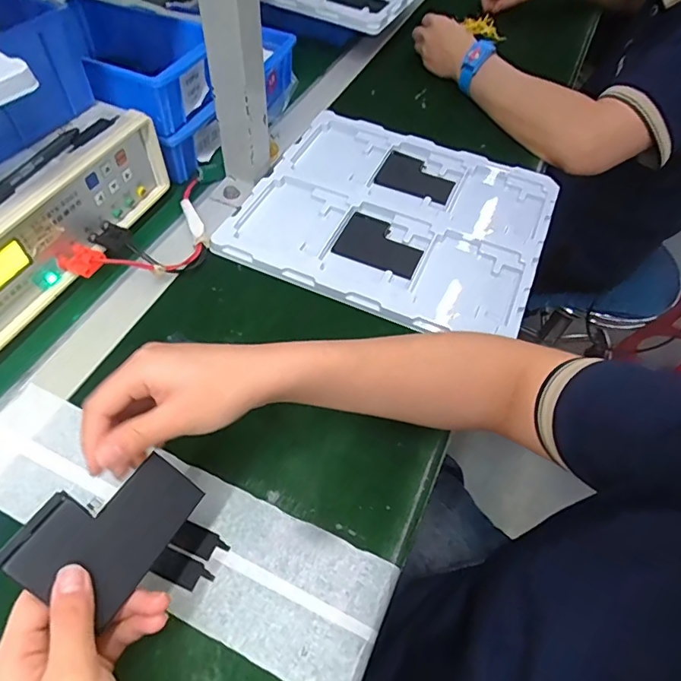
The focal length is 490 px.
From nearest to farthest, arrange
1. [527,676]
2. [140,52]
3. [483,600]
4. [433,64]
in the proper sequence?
[527,676]
[483,600]
[140,52]
[433,64]

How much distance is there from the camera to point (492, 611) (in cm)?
28.7

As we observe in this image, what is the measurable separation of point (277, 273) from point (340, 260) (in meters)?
0.07

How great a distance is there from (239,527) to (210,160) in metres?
0.42

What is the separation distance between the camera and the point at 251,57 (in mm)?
463

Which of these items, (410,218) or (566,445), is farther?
(410,218)

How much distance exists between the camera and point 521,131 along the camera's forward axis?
2.066ft

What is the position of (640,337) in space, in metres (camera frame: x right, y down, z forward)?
(0.736, -0.008, 1.200)

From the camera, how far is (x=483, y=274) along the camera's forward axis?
50.7 cm

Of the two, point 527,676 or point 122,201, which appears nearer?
point 527,676

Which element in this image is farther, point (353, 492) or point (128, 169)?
point (128, 169)

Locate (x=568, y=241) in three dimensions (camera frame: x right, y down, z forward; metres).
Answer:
(0.399, -0.174, 0.857)

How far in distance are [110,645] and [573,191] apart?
76.9 cm

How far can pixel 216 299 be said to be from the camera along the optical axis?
479 millimetres

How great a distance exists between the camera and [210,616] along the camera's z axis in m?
0.33

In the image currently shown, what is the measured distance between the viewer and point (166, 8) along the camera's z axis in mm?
750

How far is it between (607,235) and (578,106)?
0.986 ft

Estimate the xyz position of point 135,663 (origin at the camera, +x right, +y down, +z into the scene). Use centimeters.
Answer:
(-13.0, 20.5, 31.0)

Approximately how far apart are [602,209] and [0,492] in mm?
832

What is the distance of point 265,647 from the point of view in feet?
1.05

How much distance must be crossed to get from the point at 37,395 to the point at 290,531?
243 mm

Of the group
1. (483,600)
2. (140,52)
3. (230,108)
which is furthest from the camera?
(140,52)

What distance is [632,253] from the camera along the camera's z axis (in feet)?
2.82
